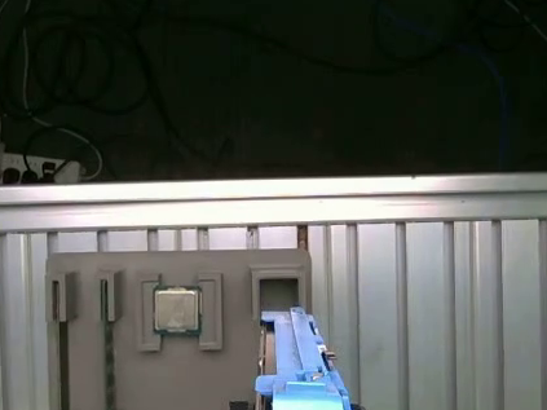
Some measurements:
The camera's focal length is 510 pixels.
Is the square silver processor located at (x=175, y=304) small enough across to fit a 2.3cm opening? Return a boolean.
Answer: false
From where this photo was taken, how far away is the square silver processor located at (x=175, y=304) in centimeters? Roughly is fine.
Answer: 39cm
